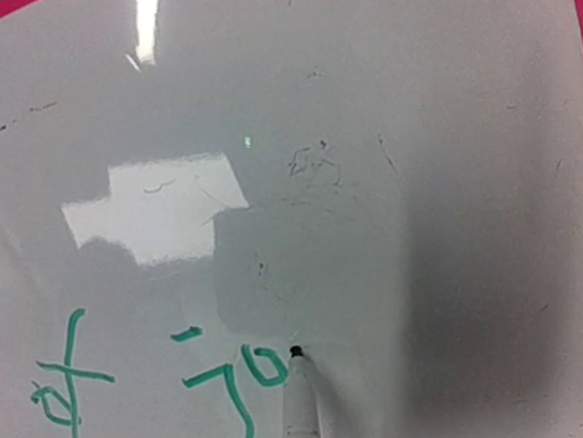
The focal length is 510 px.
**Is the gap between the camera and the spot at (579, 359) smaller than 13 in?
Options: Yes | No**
Yes

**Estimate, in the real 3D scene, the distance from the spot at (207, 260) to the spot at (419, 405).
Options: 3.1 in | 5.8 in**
3.1 in

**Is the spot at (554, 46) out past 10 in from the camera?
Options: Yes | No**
No

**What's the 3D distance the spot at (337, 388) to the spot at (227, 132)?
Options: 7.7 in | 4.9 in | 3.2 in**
3.2 in

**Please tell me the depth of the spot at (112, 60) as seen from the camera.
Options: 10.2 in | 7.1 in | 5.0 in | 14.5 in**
5.0 in

